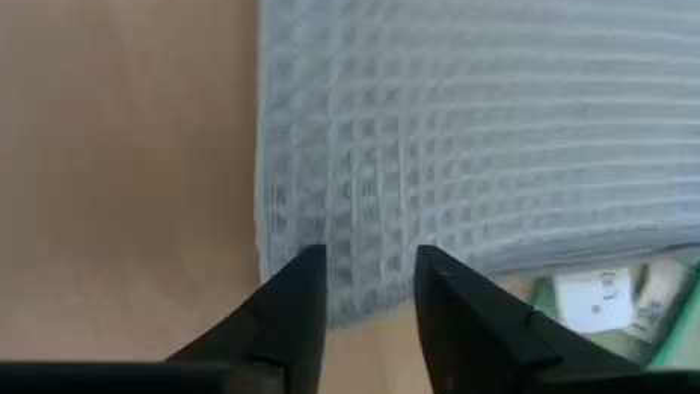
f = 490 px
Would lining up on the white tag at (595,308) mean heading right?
Yes
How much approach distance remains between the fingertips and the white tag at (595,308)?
Around 1.9 in
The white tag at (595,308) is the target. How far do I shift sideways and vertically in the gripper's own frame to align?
3.2 in right; 1.7 in down
